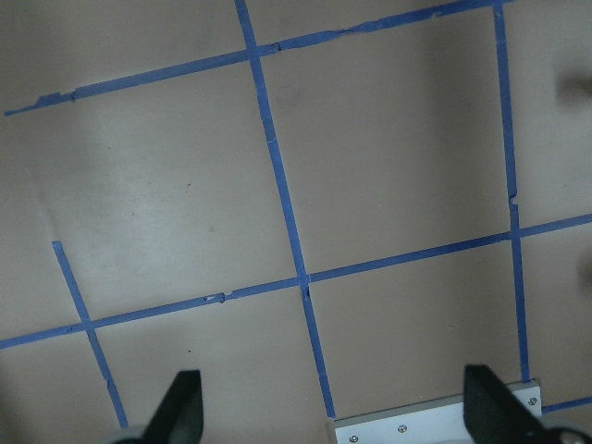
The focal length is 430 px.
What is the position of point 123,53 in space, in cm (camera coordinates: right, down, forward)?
(-16.9, -15.8, 40.5)

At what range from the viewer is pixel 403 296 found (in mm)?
486

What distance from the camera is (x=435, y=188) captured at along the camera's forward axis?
17.83 inches

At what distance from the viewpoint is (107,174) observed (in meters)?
0.435

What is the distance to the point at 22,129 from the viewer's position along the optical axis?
420 mm

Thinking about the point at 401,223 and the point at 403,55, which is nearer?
the point at 403,55

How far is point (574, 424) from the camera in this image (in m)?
0.543

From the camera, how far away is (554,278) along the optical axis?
1.598ft

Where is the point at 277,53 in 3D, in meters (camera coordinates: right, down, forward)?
(-0.023, -0.159, 0.410)

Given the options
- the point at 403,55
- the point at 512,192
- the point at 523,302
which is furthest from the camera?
the point at 523,302

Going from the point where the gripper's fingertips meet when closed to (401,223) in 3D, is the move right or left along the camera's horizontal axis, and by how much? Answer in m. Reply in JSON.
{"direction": "right", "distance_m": 0.098}

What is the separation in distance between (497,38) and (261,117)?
9.55 inches

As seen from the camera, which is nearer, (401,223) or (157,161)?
(157,161)

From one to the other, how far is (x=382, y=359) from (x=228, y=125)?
32.0cm

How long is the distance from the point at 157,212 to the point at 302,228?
152 millimetres

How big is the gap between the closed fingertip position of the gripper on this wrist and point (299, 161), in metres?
0.305

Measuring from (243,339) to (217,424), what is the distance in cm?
12.2

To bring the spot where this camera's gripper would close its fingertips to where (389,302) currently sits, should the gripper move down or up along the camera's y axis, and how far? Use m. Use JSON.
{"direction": "down", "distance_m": 0.035}

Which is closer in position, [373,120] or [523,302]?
[373,120]

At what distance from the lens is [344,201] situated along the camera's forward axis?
453 mm

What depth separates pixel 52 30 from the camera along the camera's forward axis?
15.64 inches

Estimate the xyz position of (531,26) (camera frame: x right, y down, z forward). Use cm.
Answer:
(22.3, -18.7, 41.3)

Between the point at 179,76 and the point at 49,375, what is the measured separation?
1.225 feet

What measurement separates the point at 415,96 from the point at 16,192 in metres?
0.417

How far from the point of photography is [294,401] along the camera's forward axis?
518mm

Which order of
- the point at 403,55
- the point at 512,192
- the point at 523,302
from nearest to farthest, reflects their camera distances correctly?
the point at 403,55 < the point at 512,192 < the point at 523,302

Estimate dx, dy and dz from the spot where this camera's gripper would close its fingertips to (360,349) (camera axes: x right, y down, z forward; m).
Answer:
(0.058, 0.093, 0.343)
